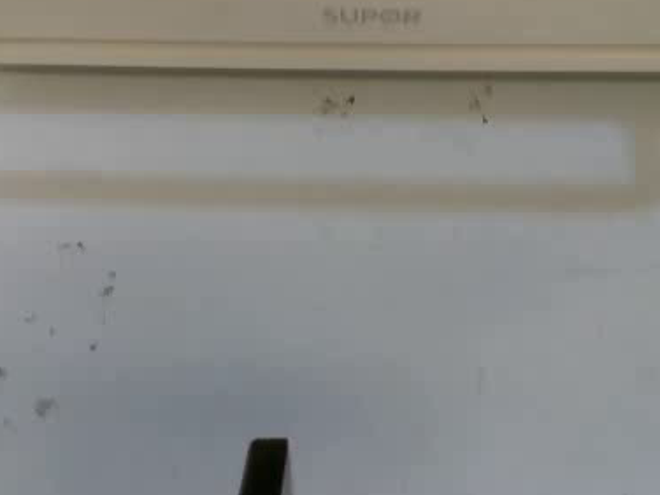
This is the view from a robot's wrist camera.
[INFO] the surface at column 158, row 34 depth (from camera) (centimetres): 45.0
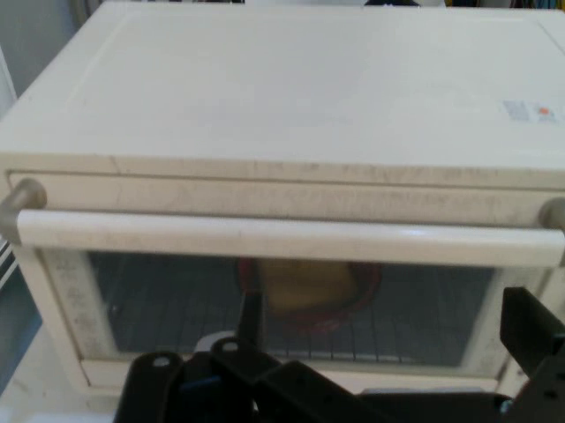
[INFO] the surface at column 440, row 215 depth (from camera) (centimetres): 38.0
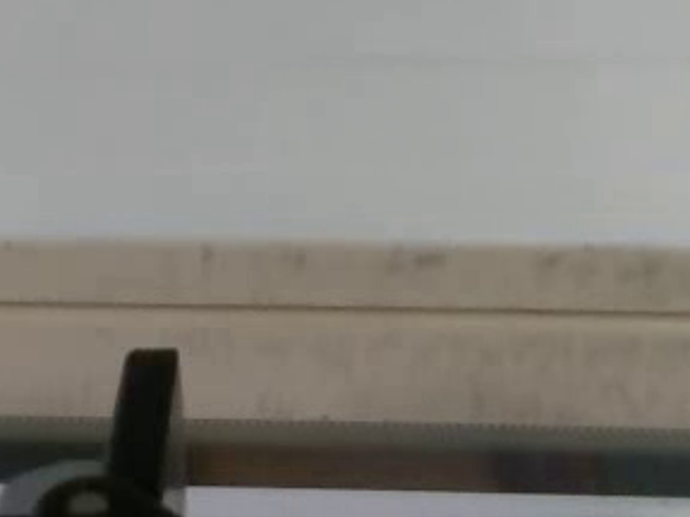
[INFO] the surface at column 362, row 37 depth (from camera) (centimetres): 31.0
